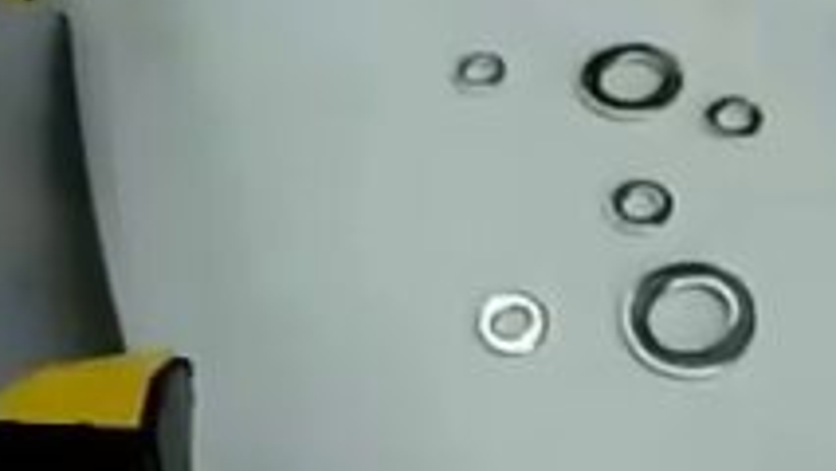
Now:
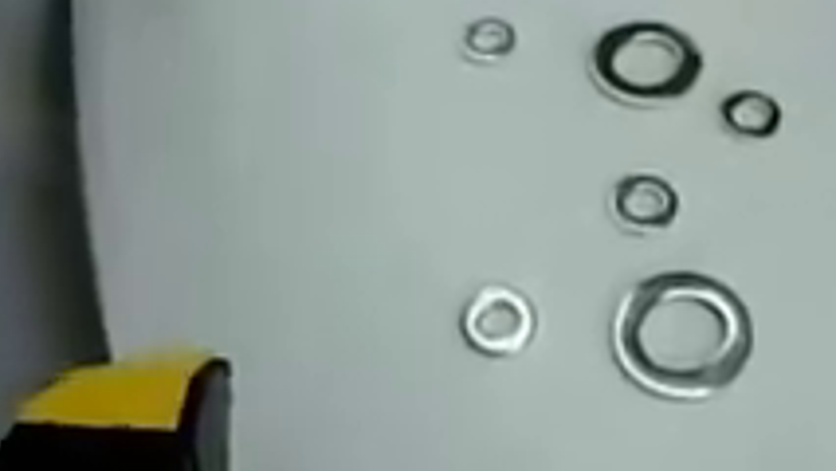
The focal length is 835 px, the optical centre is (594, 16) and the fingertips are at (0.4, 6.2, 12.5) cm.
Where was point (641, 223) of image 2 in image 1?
[640, 223]
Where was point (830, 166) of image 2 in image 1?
[812, 159]
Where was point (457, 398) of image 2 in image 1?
[475, 397]
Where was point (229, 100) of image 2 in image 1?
[235, 141]
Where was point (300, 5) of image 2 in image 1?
[297, 54]
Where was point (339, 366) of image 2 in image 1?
[360, 375]
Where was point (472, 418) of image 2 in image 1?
[491, 414]
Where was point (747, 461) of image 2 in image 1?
[757, 433]
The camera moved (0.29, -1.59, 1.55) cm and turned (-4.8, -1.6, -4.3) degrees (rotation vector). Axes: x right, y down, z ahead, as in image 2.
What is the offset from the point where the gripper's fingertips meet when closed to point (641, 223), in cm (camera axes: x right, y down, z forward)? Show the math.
Same point in image 1: (640, 223)
Lens distortion: small
Without the rotation = (640, 223) rotated by (4.8, 1.6, 4.3) degrees = (650, 154)
Parallax in y = 154 − 223 = -69 px
Pixels from centre = 154 − 16 = 138 px
Depth = (focal length × move down − pixels from centre × move ahead) ÷ parallax = (835 × (-1.59) − 138 × 1.55) ÷ (-69) = (-1327.65 − 213.9) ÷ (-69) = -1541.55 ÷ (-69) = 22.3 cm
Right of the camera = (x − centre x) × depth ÷ focal length = (641 − 594) × 22.3 ÷ 835 = 1.3 cm
Down from the camera = (y − centre y) × depth ÷ focal length = (223 − 16) × 22.3 ÷ 835 = 5.5 cm
Offset = (right, down, depth) − fingertips = (1.3, 5.5, 22.3) − (0.4, 6.2, 12.5) = (0.9, -0.7, 9.8) cm
Would the fingertips close on that exact spot? no
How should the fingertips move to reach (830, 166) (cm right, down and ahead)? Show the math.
Same point in image 1: (812, 159)
Lens distortion: small
Without the rotation = (812, 159) rotated by (4.8, 1.6, 4.3) degrees = (826, 105)
Parallax in y = 105 − 166 = -61 px
Pixels from centre = 105 − 16 = 89 px
Depth = (focal length × move down − pixels from centre × move ahead) ÷ parallax = (835 × (-1.59) − 89 × 1.55) ÷ (-61) = (-1327.65 − 137.95) ÷ (-61) = -1465.6 ÷ (-61) = 24.0 cm
Right of the camera ≈ 7.1 cm
Down from the camera ≈ 4.5 cm
Offset = (right, down, depth) − fingertips = (7.1, 4.5, 24.0) − (0.4, 6.2, 12.5) = (6.7, -1.7, 11.5) cm
Would the fingertips close on that exact spot? no
